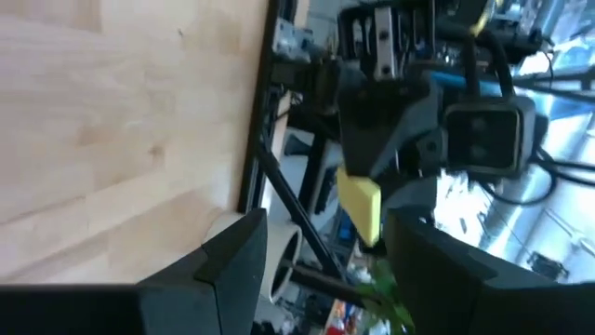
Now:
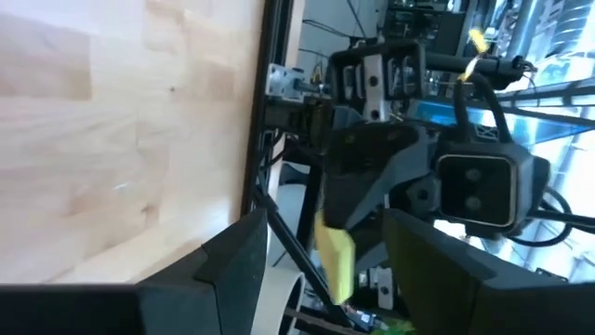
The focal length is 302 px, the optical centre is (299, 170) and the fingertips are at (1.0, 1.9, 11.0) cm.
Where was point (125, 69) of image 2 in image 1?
[135, 5]
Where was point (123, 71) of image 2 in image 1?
[132, 7]
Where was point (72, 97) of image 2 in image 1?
[80, 26]
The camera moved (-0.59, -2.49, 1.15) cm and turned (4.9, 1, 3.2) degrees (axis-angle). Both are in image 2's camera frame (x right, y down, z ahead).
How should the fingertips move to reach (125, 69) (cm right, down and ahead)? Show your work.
Same point in image 1: (135, 5)
Lens distortion: small
With the camera's turn undone = (135, 5) rotated by (-4.9, -1, -3.2) degrees = (127, 45)
Shift in y = 45 − 69 = -24 px
Pixels from centre = 45 − 170 = -125 px
Depth = (focal length × move down − pixels from centre × move ahead) / shift = (302 × (-2.49) − (-125) × 1.15) / (-24) = (-751.98 − (-143.75)) / (-24) = -608.23 / (-24) = 25.3 cm
Right of the camera ≈ -14.7 cm
Down from the camera ≈ -8.6 cm
From the fingertips = (right, down, depth) − fingertips = (-14.7, -8.6, 25.3) − (1.0, 1.9, 11.0) = (-15.7, -10.5, 14.3) cm
Between the fingers? no
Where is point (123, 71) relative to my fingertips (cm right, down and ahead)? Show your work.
Same point in image 1: (132, 7)
Lens distortion: small
With the camera's turn undone = (132, 7) rotated by (-4.9, -1, -3.2) degrees = (124, 47)
Shift in y = 47 − 71 = -24 px
Pixels from centre = 47 − 170 = -123 px
Depth = (focal length × move down − pixels from centre × move ahead) / shift = (302 × (-2.49) − (-123) × 1.15) / (-24) = (-751.98 − (-141.45)) / (-24) = -610.53 / (-24) = 25.4 cm
Right of the camera ≈ -15.0 cm
Down from the camera ≈ -8.5 cm
From the fingertips = (right, down, depth) − fingertips = (-15.0, -8.5, 25.4) − (1.0, 1.9, 11.0) = (-16.0, -10.4, 14.4) cm
Between the fingers? no
